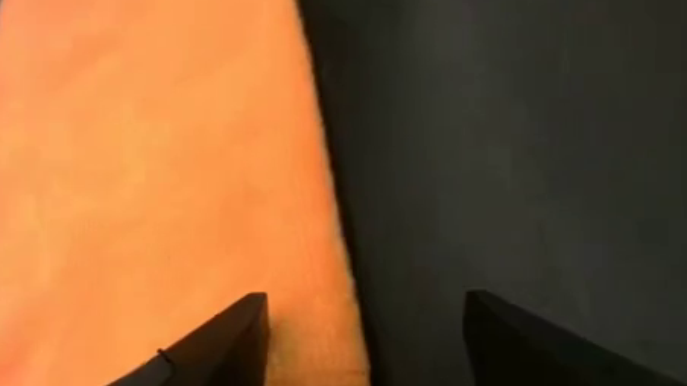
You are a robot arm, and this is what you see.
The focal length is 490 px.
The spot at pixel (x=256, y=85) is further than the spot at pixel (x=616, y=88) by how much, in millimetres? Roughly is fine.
32 millimetres

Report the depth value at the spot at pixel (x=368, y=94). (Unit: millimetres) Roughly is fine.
152 millimetres

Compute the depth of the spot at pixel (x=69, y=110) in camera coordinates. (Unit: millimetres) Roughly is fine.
189 millimetres

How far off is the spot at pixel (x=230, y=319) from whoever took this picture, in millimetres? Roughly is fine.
85 millimetres

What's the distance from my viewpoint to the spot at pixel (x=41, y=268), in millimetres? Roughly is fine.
158 millimetres

